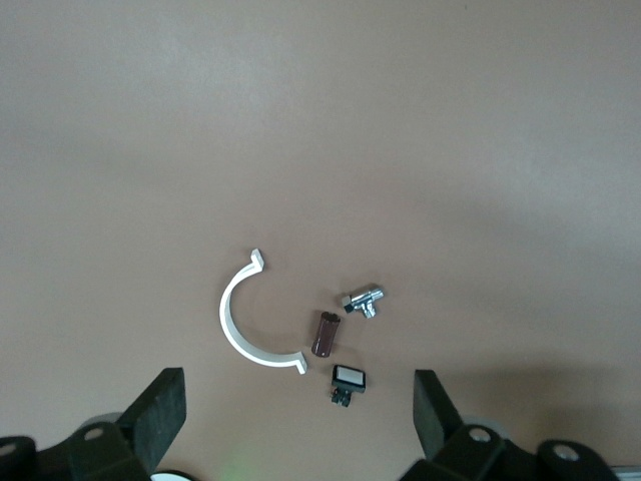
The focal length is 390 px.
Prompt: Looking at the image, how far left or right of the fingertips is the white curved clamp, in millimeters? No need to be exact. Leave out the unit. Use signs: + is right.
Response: -78

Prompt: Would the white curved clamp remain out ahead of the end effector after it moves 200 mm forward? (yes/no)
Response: yes

